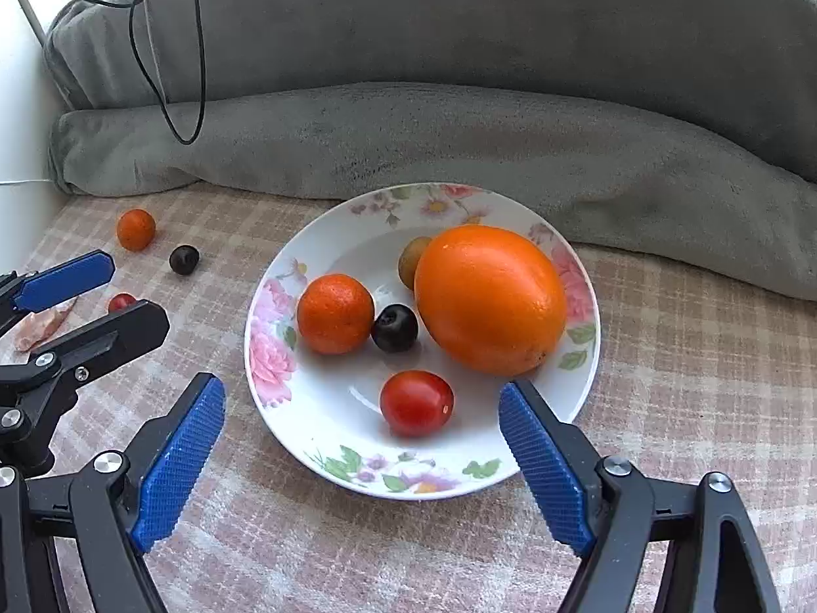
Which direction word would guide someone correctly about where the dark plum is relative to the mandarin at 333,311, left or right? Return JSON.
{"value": "left"}

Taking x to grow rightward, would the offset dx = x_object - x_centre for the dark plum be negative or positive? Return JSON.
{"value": "negative"}

